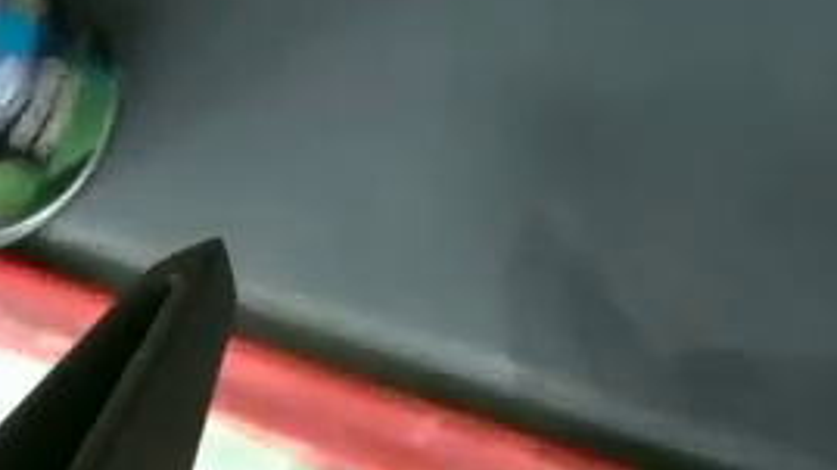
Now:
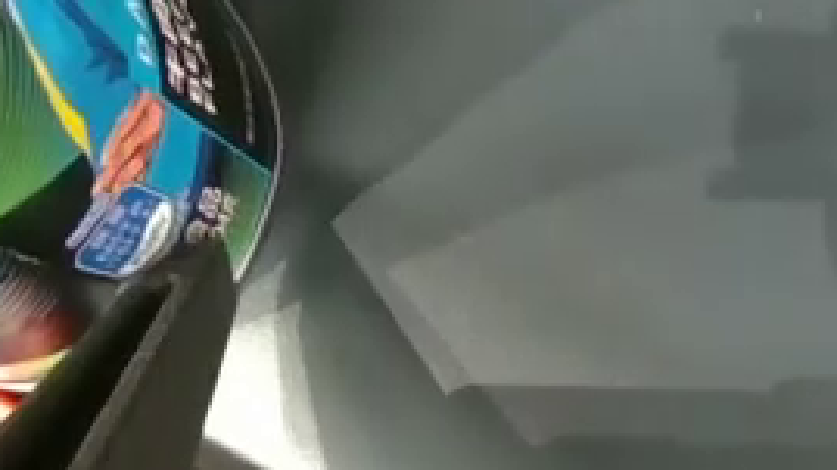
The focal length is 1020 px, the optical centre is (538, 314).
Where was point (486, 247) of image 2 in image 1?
[219, 92]
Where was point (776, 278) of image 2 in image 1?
[393, 61]
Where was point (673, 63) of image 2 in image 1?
out of view
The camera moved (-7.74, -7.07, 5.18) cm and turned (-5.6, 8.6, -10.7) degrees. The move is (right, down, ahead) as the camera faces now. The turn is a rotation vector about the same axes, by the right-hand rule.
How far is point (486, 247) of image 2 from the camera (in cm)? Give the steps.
Same point in image 1: (219, 92)
Lens distortion: small
Without the rotation = (219, 92) rotated by (5.6, -8.6, 10.7) degrees = (91, -108)
Shift in x = 91 - 486 = -395 px
Pixels from centre = 91 - 538 = -447 px
Depth = (focal length × move right - pixels from centre × move ahead) / shift = (1020 × (-7.74) - (-447) × 5.18) / (-395) = (-7894.8 - (-2315.46)) / (-395) = -5579.34 / (-395) = 14.1 cm
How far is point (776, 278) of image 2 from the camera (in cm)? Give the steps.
Same point in image 1: (393, 61)
Lens distortion: small
Without the rotation = (393, 61) rotated by (5.6, -8.6, 10.7) degrees = (289, -96)
Shift in x = 289 - 776 = -487 px
Pixels from centre = 289 - 538 = -249 px
Depth = (focal length × move right - pixels from centre × move ahead) / shift = (1020 × (-7.74) - (-249) × 5.18) / (-487) = (-7894.8 - (-1289.82)) / (-487) = -6604.98 / (-487) = 13.6 cm
